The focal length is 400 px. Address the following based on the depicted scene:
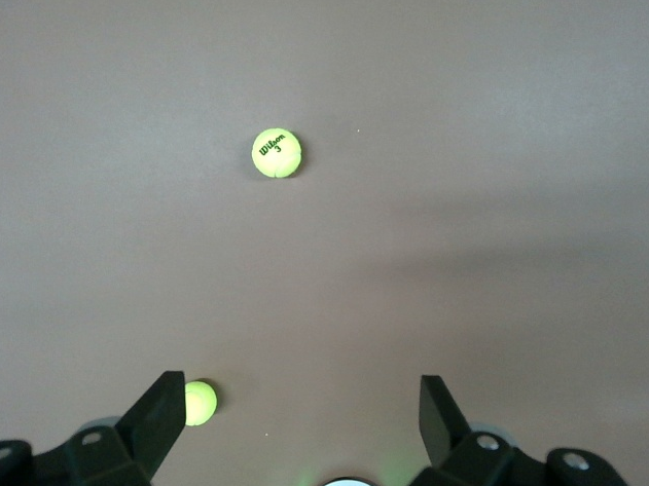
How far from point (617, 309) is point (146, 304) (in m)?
0.764

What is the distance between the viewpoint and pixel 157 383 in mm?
141

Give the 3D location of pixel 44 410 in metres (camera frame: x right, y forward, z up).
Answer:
(-0.482, 0.684, -0.289)

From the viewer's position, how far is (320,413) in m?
0.677

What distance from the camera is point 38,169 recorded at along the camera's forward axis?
60.6 centimetres

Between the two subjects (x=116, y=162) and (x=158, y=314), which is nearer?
(x=116, y=162)

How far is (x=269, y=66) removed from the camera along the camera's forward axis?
574 millimetres

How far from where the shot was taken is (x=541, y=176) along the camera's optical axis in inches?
23.54

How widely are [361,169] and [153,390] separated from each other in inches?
19.88

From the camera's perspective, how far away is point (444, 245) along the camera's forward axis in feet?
2.031

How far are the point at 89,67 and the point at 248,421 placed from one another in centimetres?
61.0

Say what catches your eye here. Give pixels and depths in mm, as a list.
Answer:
- Wilson name [277,153]: 537 mm

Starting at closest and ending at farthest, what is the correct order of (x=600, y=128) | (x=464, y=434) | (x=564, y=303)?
(x=464, y=434) < (x=600, y=128) < (x=564, y=303)

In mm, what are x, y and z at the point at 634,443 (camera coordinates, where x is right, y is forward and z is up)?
(536, 678, -348)

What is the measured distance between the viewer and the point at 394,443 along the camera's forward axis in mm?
685

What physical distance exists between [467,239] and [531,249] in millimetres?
103

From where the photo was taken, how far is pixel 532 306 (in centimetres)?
63.6
